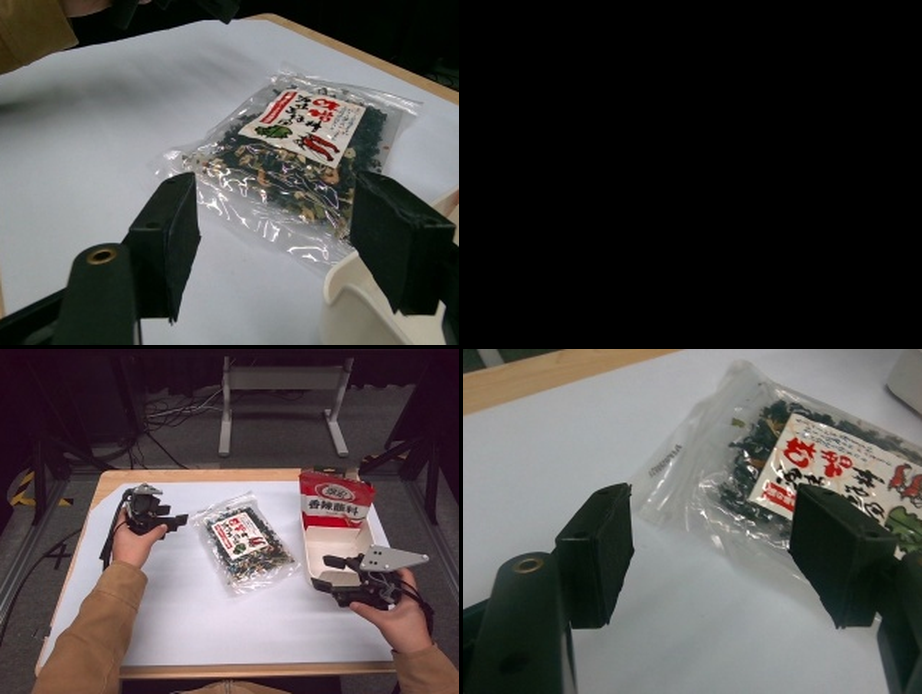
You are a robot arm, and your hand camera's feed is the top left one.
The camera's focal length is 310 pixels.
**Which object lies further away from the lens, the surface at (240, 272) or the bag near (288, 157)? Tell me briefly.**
That would be the bag near (288, 157).

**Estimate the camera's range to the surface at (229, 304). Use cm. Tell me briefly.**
About 21.3 cm from the camera.

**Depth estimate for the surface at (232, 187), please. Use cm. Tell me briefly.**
Somewhere near 27.2 cm.

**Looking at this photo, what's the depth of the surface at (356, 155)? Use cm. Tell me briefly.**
28.6 cm.

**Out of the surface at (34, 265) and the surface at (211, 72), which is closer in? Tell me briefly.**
The surface at (34, 265).

